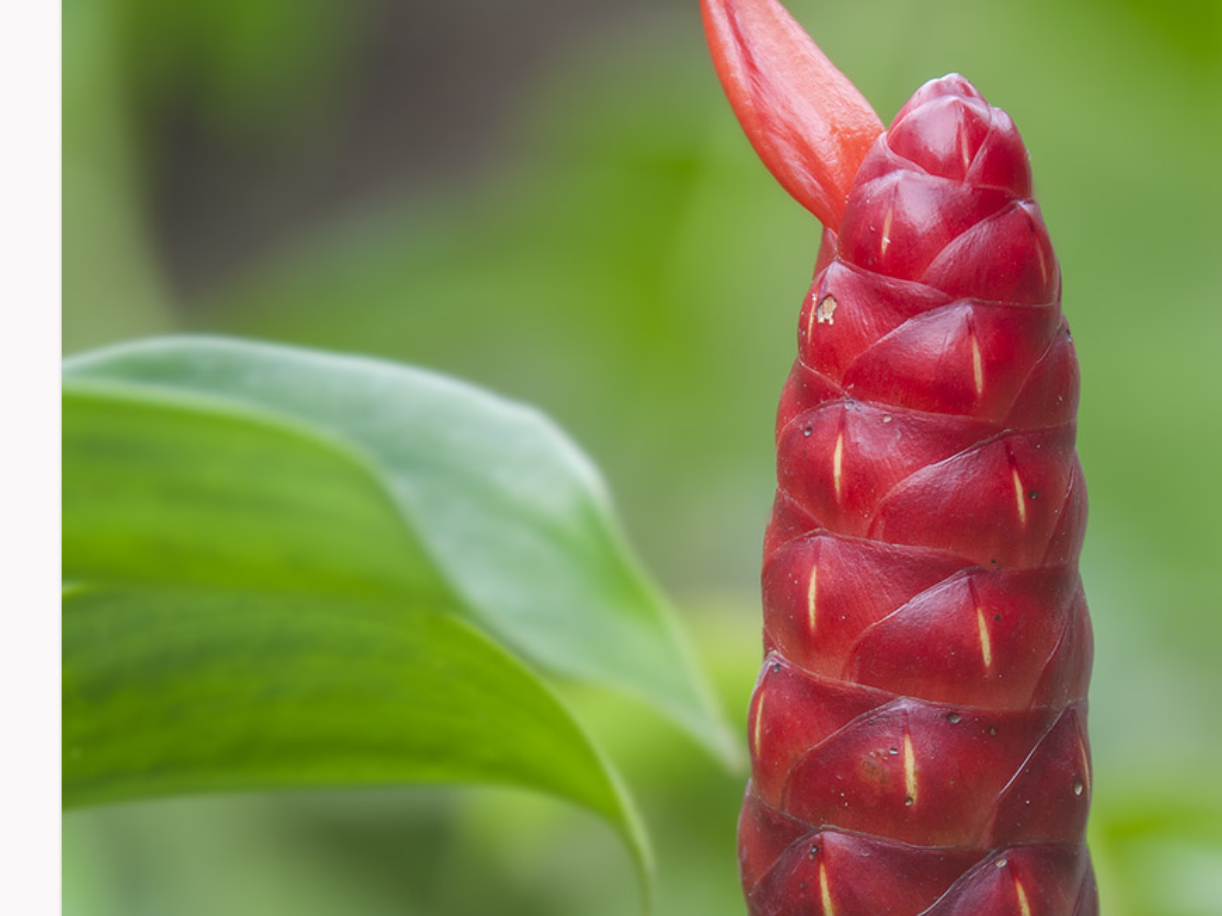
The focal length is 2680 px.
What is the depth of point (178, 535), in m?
0.26
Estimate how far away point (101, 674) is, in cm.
27.2
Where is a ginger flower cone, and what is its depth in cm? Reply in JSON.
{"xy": [909, 648], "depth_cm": 22.4}
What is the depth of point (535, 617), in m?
0.28
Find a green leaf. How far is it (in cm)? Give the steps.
Position in the image: (460, 501)
Edge pixels: (132, 344), (733, 744)
Span in the image = √((733 − 132)² + (744 − 344)²) = 722 px
Physical span ≈ 7.4 cm
Distance from the camera = focal length × physical span ÷ span in the image = 2680 × 7.4 ÷ 722 = 27.5 cm
